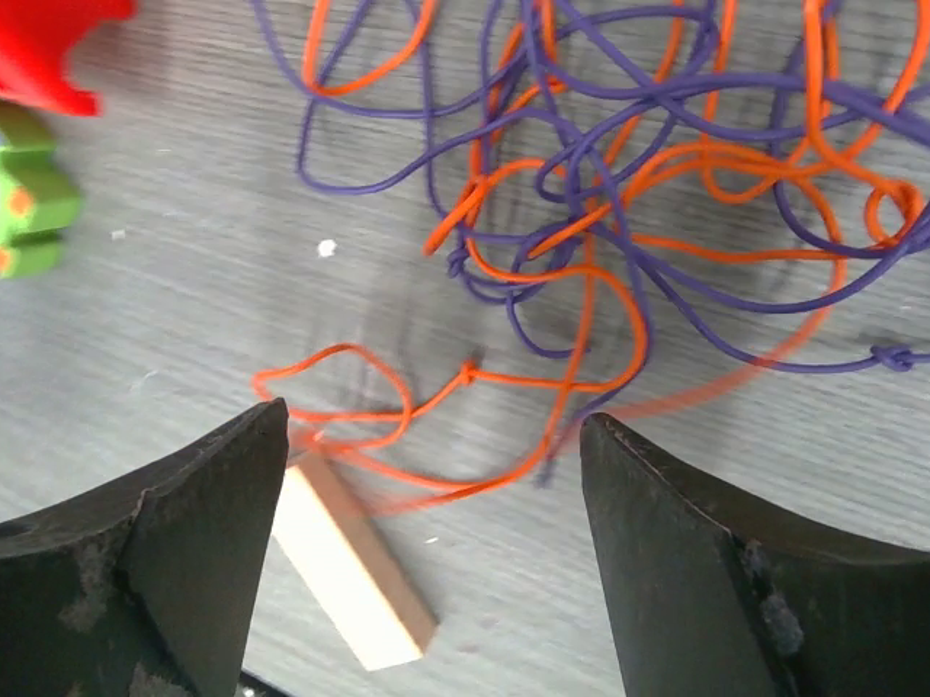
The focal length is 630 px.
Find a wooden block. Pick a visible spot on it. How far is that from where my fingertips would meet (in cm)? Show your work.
Where the fingertips would meet: at (431, 421), depth: about 14.9 cm
Wooden block: at (326, 536), depth: about 19.8 cm
Ahead = object depth - fingertip depth = 19.8 - 14.9 = 4.9 cm
Right of the fingertips: about -3.4 cm
Down from the fingertips: about 4.2 cm
Distance = sqrt(ahead^2 + right^2 + down^2) = sqrt(4.9^2 + (-3.4)^2 + 4.2^2) = 7.3 cm
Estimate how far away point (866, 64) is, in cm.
12.1
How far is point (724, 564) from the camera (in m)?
0.07
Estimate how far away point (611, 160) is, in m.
0.14
